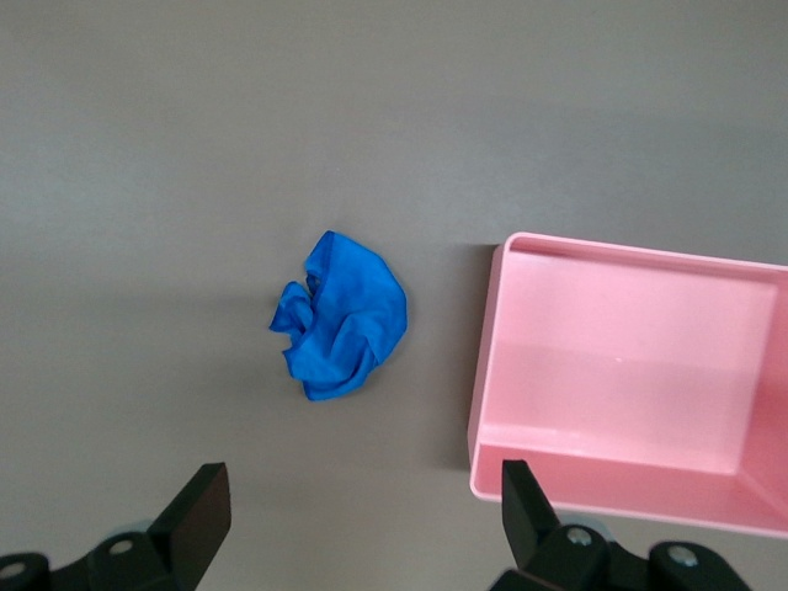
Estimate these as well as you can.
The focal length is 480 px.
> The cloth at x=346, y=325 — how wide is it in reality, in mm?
130 millimeters
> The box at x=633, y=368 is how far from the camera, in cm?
51.4 centimeters
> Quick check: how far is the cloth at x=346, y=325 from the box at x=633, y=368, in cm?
31.3 centimeters
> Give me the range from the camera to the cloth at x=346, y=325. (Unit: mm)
494 millimeters
